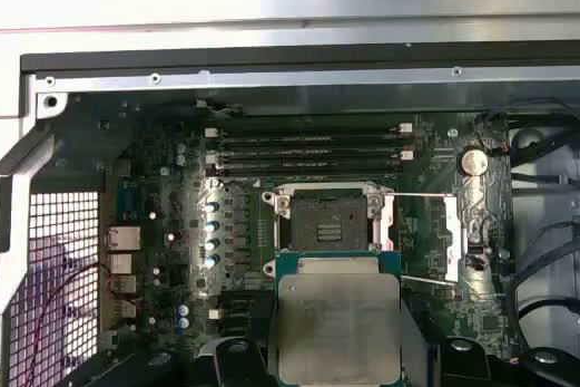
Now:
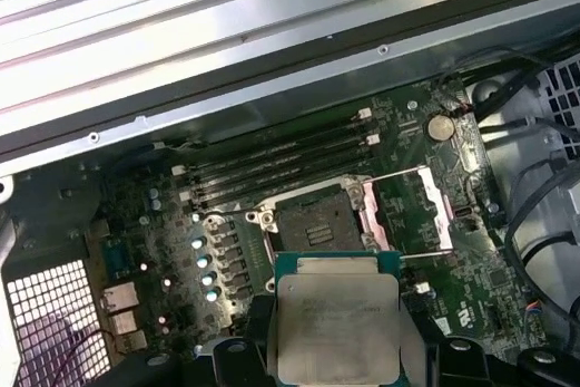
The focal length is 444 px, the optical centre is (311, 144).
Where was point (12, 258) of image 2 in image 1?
[43, 172]
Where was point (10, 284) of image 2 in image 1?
[33, 196]
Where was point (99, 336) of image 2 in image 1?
[95, 269]
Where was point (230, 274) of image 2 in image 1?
[233, 247]
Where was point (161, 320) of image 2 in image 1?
[155, 271]
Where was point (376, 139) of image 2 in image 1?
[410, 156]
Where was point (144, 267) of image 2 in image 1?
[153, 216]
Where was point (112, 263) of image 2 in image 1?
[124, 204]
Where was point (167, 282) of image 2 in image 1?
[170, 237]
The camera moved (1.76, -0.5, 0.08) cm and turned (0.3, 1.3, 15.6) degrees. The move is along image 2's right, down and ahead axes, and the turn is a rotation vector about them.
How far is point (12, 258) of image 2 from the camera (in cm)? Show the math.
Same point in image 1: (43, 172)
Lens distortion: small
Without the rotation = (43, 172) rotated by (-0.3, -1.3, -15.6) degrees = (47, 248)
Parallax in x = 47 − 12 = 35 px
Pixels from centre = 47 − 311 = -264 px
Depth = (focal length × move right − pixels from centre × move ahead) ÷ parallax = (444 × 1.76 − (-264) × 0.08) ÷ 35 = (781.44 − (-21.12)) ÷ 35 = 802.56 ÷ 35 = 22.9 cm
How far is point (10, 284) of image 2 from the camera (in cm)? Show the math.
Same point in image 1: (33, 196)
Lens distortion: small
Without the rotation = (33, 196) rotated by (-0.3, -1.3, -15.6) degrees = (44, 274)
Parallax in x = 44 − 10 = 34 px
Pixels from centre = 44 − 311 = -267 px
Depth = (focal length × move right − pixels from centre × move ahead) ÷ parallax = (444 × 1.76 − (-267) × 0.08) ÷ 34 = (781.44 − (-21.36)) ÷ 34 = 802.8 ÷ 34 = 23.6 cm
